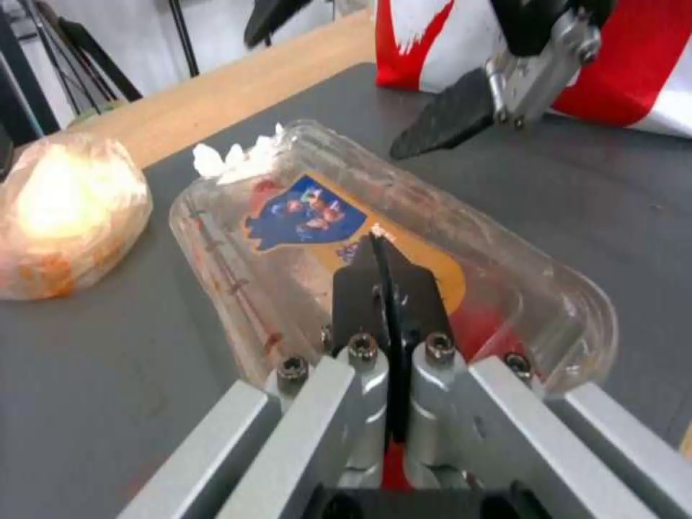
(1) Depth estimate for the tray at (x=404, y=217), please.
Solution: Roughly 22.8 centimeters from the viewpoint.
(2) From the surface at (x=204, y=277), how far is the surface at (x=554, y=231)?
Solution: Estimated: 19.8 centimeters.
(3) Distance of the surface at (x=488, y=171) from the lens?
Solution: Close to 23.0 centimeters.
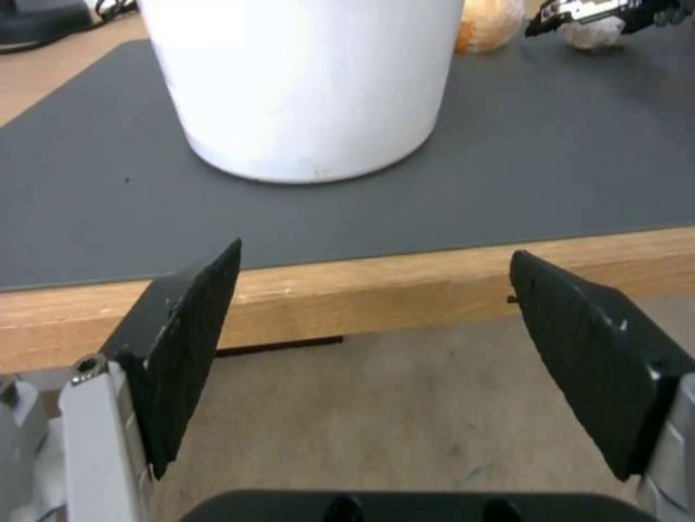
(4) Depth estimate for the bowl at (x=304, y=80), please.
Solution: Roughly 16.7 centimeters from the viewpoint.
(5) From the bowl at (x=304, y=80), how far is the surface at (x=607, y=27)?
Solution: Estimated: 36.1 centimeters.
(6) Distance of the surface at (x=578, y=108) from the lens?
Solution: Close to 27.2 centimeters.
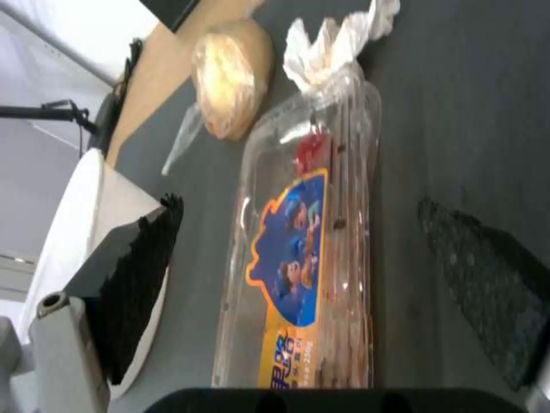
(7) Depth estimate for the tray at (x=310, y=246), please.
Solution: Roughly 15.1 centimeters from the viewpoint.
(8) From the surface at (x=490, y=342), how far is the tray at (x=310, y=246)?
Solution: Estimated: 8.4 centimeters.
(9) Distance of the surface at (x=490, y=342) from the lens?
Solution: Close to 8.2 centimeters.
